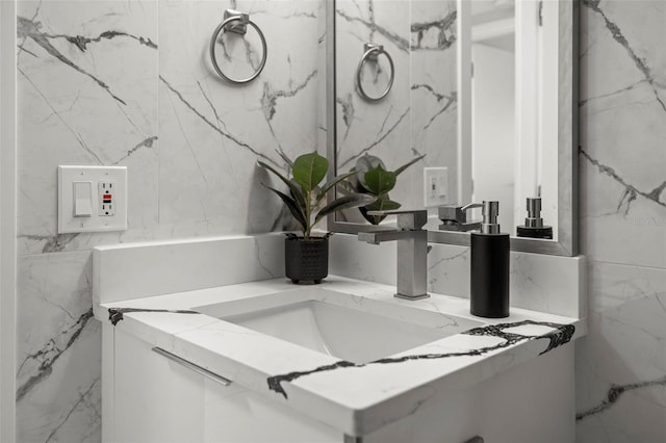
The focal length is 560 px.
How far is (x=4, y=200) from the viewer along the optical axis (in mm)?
1039

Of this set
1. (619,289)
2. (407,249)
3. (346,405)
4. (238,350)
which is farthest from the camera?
(407,249)

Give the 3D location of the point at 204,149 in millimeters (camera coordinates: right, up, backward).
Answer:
(-298, 168, -1311)

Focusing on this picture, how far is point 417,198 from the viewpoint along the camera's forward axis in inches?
50.6

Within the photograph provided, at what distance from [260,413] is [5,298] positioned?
0.59 m

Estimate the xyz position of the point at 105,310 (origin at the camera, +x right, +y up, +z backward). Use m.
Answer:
(-0.45, -0.17, -1.11)

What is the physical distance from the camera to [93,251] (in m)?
1.15

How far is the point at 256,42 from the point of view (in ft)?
4.56

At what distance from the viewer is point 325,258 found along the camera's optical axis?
1358 mm

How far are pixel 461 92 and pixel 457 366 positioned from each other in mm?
658

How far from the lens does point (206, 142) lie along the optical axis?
4.31 feet

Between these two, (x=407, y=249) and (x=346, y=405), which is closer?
(x=346, y=405)

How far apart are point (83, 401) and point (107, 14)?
0.80m

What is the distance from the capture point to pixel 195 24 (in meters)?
1.29

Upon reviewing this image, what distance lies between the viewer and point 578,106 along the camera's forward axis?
1026 mm

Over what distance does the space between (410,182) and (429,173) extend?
5 centimetres

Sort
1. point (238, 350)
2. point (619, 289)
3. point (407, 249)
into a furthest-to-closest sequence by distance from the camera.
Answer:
1. point (407, 249)
2. point (619, 289)
3. point (238, 350)

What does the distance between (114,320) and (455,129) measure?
2.62ft

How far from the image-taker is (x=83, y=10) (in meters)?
1.13

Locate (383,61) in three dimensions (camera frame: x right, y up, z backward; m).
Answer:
(0.12, 0.39, -1.39)

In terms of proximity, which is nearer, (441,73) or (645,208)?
(645,208)

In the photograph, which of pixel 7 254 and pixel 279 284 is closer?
pixel 7 254

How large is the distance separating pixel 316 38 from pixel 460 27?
45 cm
